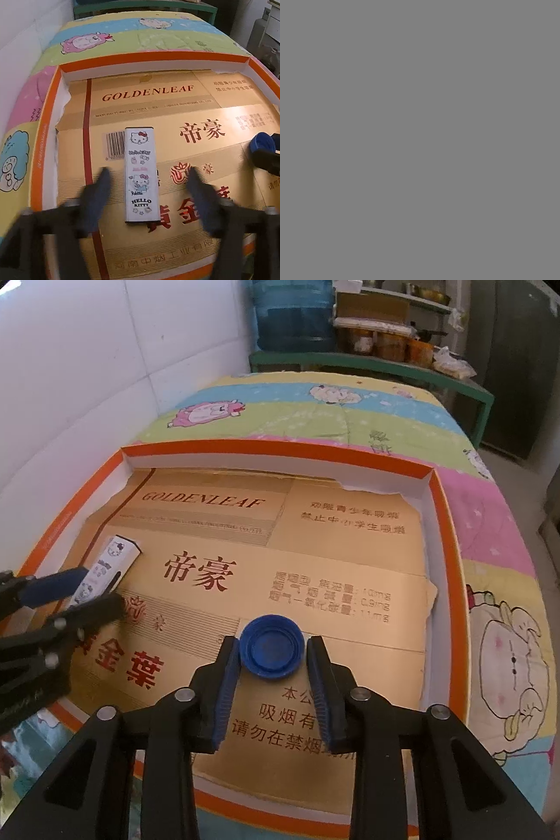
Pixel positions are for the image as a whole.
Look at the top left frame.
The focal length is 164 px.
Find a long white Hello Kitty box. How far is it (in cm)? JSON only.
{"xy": [142, 174], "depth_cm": 11.6}
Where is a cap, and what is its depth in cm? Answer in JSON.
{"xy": [262, 144], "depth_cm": 14.2}
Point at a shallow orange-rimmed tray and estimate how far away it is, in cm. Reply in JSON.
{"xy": [152, 59], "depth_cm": 20.3}
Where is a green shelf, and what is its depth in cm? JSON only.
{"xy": [146, 3], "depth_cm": 66.3}
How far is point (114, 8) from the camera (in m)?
0.655
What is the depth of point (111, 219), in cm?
10.6
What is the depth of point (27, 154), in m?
0.132
